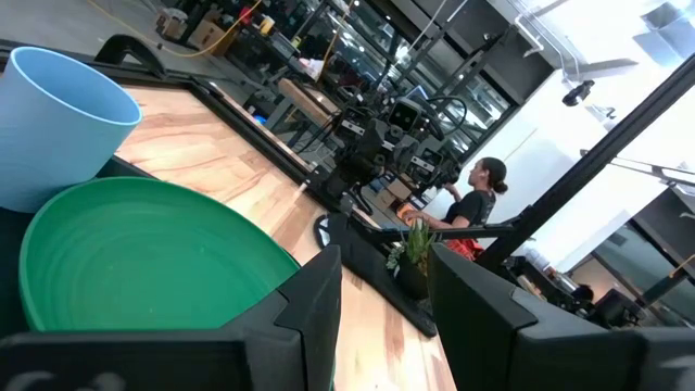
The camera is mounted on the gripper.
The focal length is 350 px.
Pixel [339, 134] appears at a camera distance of 61.3 centimetres.
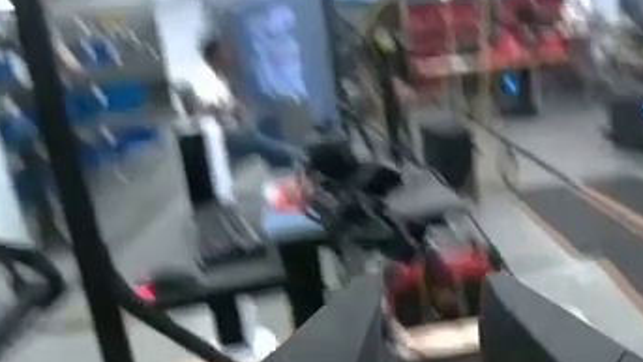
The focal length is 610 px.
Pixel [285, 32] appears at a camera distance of 131.3 centimetres.
